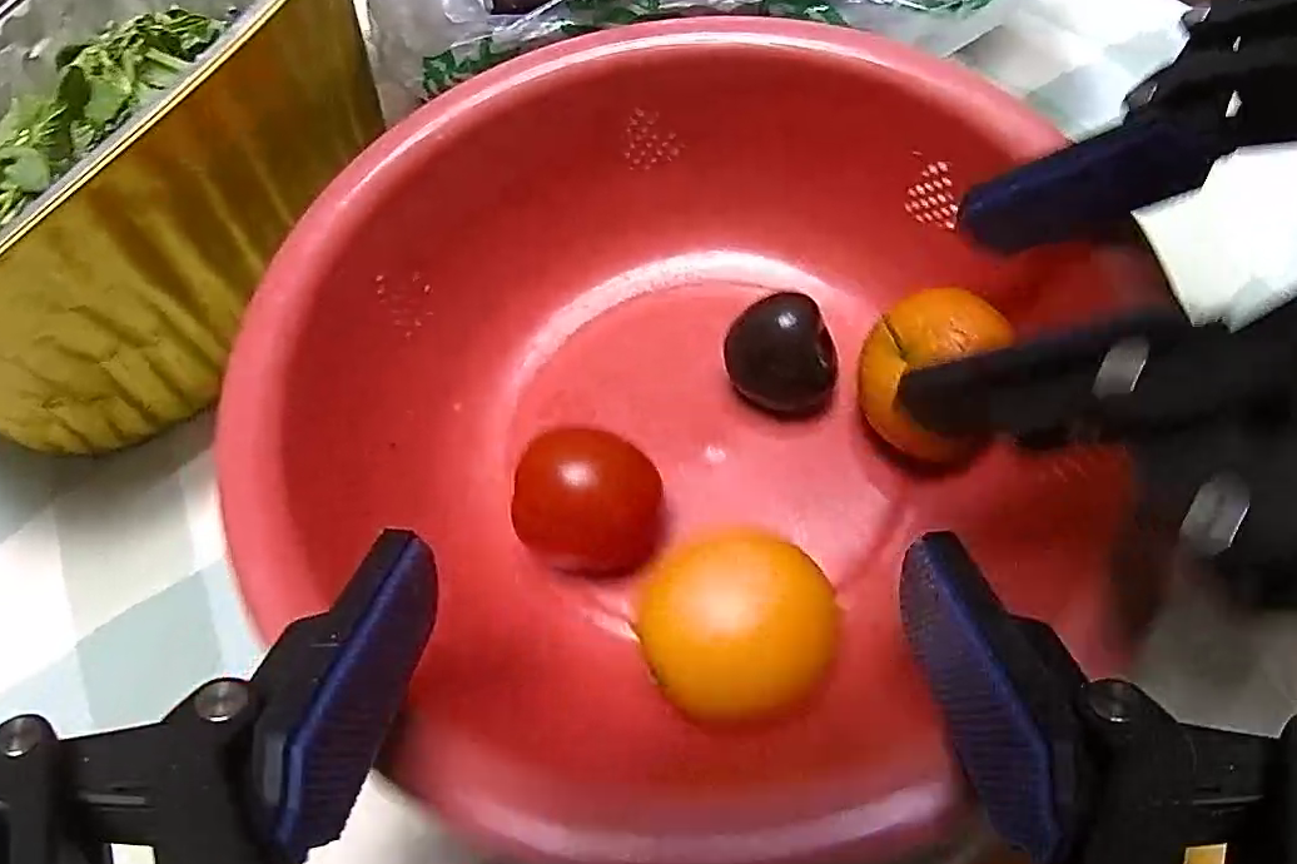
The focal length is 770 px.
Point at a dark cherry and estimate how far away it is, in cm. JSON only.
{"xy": [780, 353], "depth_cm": 17.9}
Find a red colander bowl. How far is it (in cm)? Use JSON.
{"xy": [565, 66], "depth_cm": 19.4}
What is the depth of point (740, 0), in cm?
19.9
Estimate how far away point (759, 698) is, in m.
0.128
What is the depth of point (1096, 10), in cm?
29.5
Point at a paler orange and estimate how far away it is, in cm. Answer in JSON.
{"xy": [739, 624], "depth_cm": 12.9}
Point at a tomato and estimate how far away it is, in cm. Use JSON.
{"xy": [586, 498], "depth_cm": 15.6}
